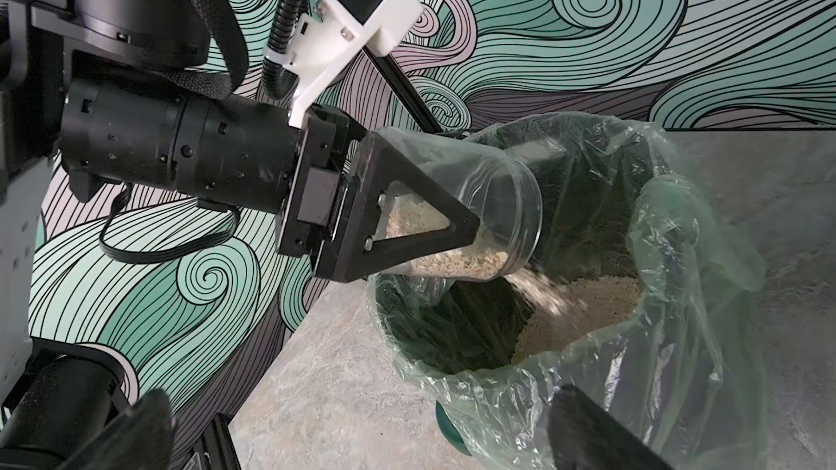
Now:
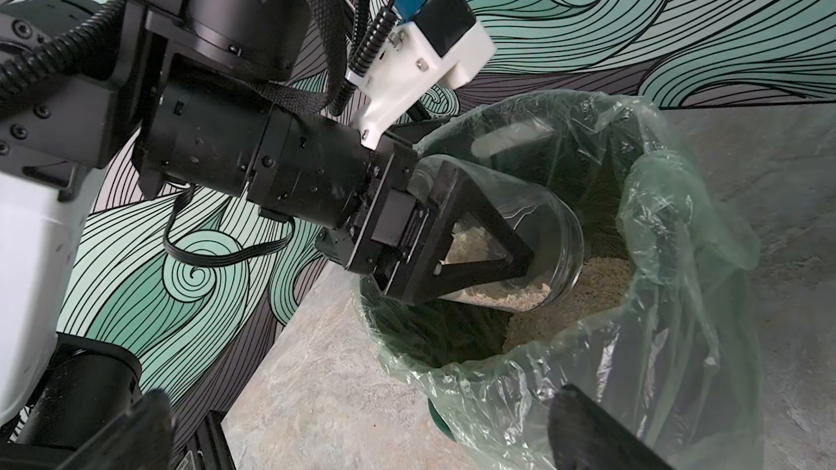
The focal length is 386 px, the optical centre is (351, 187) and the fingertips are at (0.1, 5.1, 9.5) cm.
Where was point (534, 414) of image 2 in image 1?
[545, 420]
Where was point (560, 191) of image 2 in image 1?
[572, 208]
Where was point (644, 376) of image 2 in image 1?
[650, 388]
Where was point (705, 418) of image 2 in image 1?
[709, 432]
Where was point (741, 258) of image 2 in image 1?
[747, 280]
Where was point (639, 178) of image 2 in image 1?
[648, 200]
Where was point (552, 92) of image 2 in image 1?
[566, 114]
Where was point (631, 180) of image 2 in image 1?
[640, 201]
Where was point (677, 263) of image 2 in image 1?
[684, 283]
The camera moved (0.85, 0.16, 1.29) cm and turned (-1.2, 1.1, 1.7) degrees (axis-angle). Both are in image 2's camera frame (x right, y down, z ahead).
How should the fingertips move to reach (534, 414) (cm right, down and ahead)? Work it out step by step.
In image 1: (545, 420)
Lens distortion: small, but non-square pixels can throw off triangulation
Depth ≈ 16.3 cm
Right of the camera ≈ 7.7 cm
Down from the camera ≈ 9.0 cm
Offset = (right, down, depth) − fingertips = (7.7, 9.0, 16.3) − (0.1, 5.1, 9.5) = (7.6, 3.9, 6.8) cm
Would the fingertips close on that exact spot? no
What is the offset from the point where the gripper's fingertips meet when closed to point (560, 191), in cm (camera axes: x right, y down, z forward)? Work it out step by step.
In image 1: (572, 208)
Lens distortion: small
With the camera's turn undone = (572, 208) rotated by (1.2, -1.1, -1.7) degrees = (563, 193)
Shift in x = 563 − 560 = 3 px, too small to triangulate
Depth ≈ 29.2 cm
Right of the camera = (x − centre x) × depth ÷ focal length = (560 − 351) × 29.2 ÷ 386 = 15.8 cm
Down from the camera = (y − centre y) × depth ÷ focal length = (191 − 187) × 29.2 ÷ 386 = 0.3 cm
Offset = (right, down, depth) − fingertips = (15.8, 0.3, 29.2) − (0.1, 5.1, 9.5) = (15.7, -4.8, 19.7) cm
Would the fingertips close on that exact spot? no
